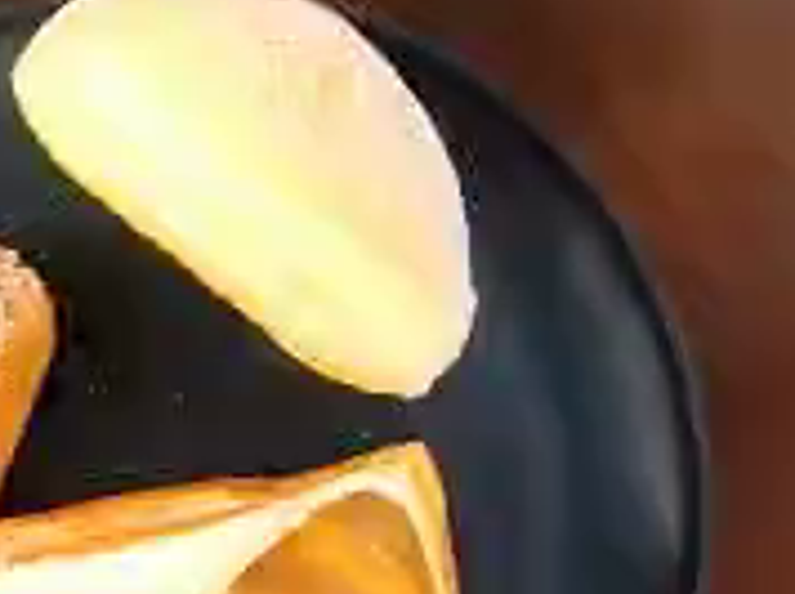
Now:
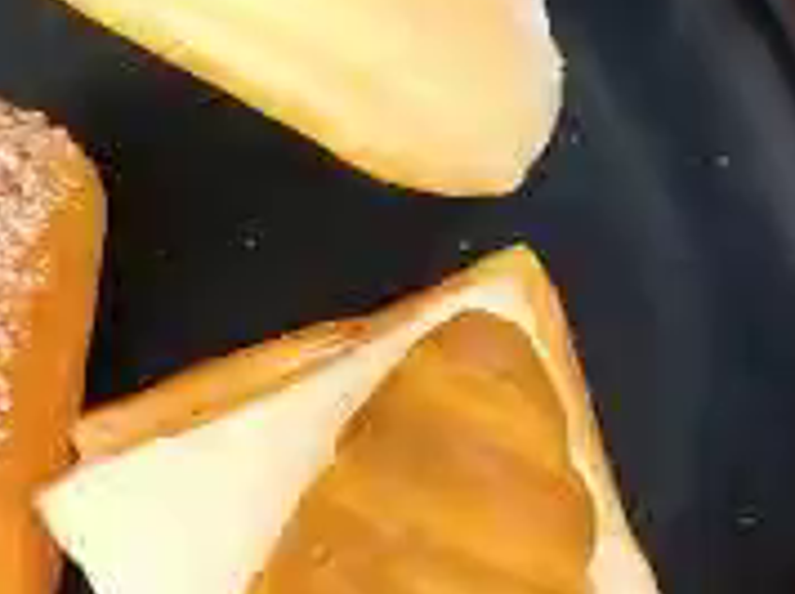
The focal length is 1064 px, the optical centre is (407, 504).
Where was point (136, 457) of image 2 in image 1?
[39, 570]
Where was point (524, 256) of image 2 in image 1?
[419, 453]
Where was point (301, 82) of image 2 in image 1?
[256, 278]
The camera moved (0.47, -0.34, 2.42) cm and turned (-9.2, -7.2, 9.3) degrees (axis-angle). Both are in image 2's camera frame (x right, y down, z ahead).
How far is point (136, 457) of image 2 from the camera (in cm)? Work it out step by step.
In image 1: (39, 570)
Lens distortion: small
With the camera's turn undone = (39, 570) rotated by (9.2, 7.2, -9.3) degrees = (184, 446)
Shift in x = 184 - 136 = 48 px
Pixels from centre = 184 - 407 = -223 px
Depth = (focal length * move right - pixels from centre * move ahead) / shift = (1064 * 0.47 - (-223) * 2.42) / 48 = (500.08 - (-539.66)) / 48 = 1039.74 / 48 = 21.7 cm
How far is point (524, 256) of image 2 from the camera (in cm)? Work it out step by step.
In image 1: (419, 453)
Lens distortion: small
With the camera's turn undone = (419, 453) rotated by (9.2, 7.2, -9.3) degrees = (532, 266)
Shift in y = 266 - 256 = 10 px
Pixels from centre = 266 - 504 = -238 px
Depth = (focal length * move down - pixels from centre * move ahead) / shift = (1064 * (-0.34) - (-238) * 2.42) / 10 = (-361.76 - (-575.96)) / 10 = 214.2 / 10 = 21.4 cm
